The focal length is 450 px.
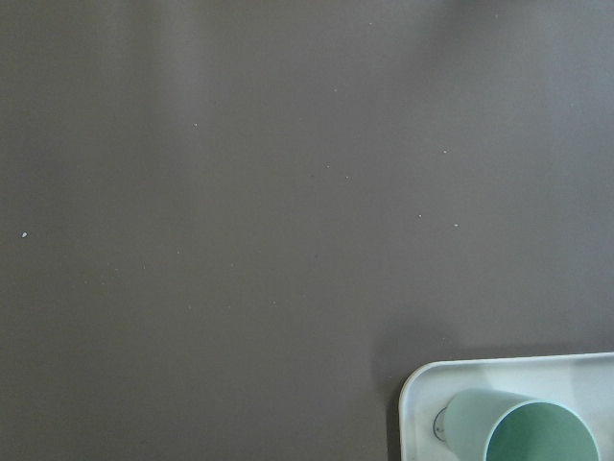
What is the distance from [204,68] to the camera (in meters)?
0.357

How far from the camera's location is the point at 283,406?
13.18 inches

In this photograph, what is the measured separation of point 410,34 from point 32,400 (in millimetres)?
410

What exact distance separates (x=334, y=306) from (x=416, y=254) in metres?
0.080

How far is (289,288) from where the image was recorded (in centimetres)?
34.5

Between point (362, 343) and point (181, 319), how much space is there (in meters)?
0.139

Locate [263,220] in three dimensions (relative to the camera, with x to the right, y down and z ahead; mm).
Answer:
(-34, -10, 349)

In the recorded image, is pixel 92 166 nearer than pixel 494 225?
Yes

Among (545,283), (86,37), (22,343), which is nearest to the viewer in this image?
(22,343)

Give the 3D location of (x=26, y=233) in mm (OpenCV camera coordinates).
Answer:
(-207, 1, 327)

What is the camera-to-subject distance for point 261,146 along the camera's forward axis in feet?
1.167

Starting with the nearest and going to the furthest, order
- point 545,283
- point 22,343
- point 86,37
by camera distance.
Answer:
point 22,343, point 86,37, point 545,283

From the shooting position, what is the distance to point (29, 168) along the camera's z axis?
333mm

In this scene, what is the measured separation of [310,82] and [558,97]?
0.725 feet

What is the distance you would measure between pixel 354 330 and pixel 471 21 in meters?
0.286

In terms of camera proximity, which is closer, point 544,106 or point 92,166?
point 92,166

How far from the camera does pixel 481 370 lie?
13.98 inches

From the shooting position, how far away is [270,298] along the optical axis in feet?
1.125

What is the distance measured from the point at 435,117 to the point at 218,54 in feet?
0.611

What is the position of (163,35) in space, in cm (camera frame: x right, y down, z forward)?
(-11.5, -15.8, 35.7)

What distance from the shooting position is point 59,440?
31.4 centimetres

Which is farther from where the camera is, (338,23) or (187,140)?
(338,23)

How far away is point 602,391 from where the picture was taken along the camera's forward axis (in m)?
0.365
